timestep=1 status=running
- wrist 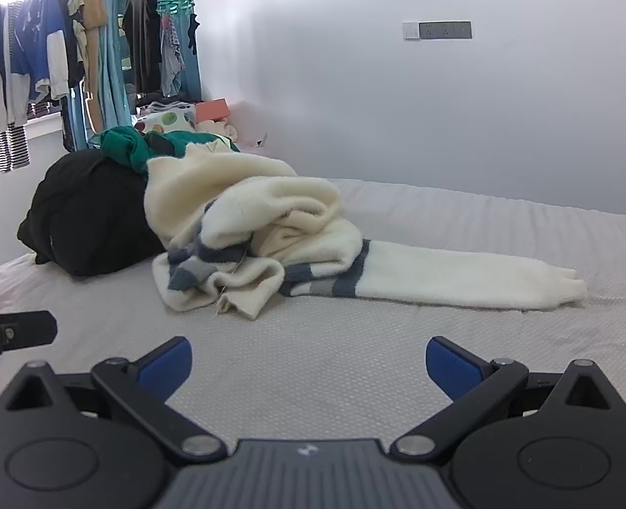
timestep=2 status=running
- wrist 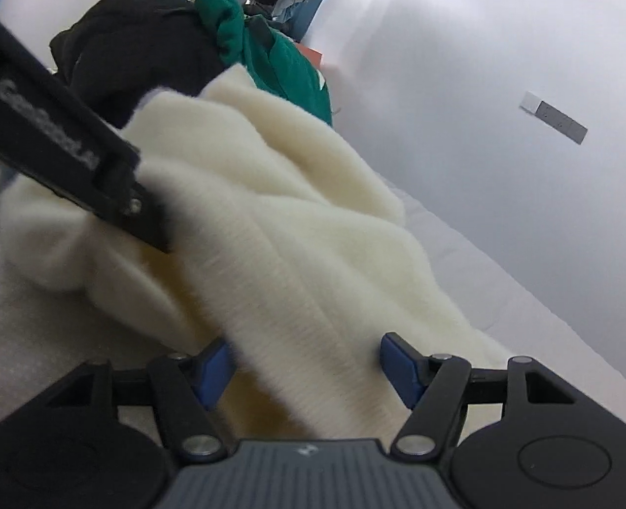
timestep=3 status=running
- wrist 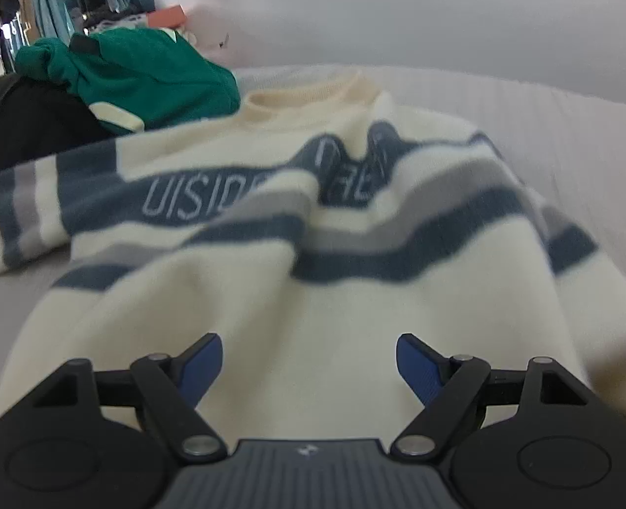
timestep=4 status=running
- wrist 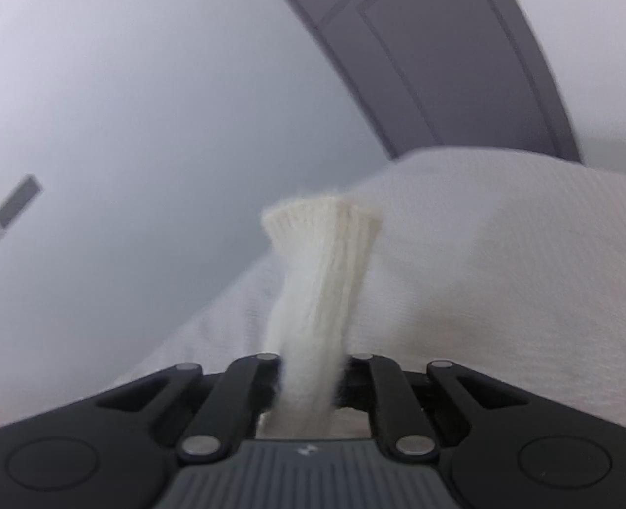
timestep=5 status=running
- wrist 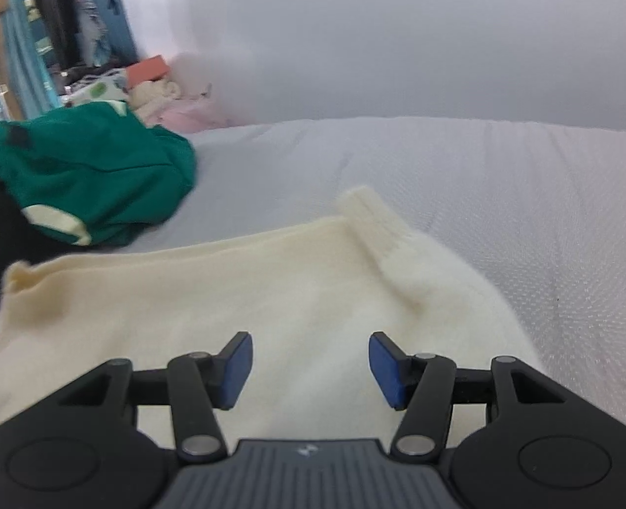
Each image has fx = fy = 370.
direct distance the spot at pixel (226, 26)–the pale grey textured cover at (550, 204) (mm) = 1799
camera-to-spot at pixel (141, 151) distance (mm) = 537
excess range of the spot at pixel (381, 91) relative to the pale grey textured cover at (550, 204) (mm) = 1139
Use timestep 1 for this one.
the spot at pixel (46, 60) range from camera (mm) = 1082
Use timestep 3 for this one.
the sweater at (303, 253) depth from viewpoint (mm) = 257
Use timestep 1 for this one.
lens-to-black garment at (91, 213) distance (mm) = 635
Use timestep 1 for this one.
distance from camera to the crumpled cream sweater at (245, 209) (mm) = 592
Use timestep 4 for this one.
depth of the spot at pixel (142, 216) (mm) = 1292
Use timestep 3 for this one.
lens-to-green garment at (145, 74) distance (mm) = 491
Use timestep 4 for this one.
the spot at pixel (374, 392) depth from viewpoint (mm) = 79
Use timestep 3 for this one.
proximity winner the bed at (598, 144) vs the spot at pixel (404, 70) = bed at (598, 144)
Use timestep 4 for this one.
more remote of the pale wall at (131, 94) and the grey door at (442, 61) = pale wall
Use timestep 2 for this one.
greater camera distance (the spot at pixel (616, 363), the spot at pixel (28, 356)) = spot at pixel (616, 363)
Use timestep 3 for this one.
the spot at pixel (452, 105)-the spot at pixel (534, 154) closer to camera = spot at pixel (534, 154)
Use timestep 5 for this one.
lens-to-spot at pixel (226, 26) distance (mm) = 1565
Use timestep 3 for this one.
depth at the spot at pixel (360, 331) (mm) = 204
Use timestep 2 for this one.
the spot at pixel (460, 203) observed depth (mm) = 1688
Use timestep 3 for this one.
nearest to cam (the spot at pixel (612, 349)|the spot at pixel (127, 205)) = spot at pixel (612, 349)
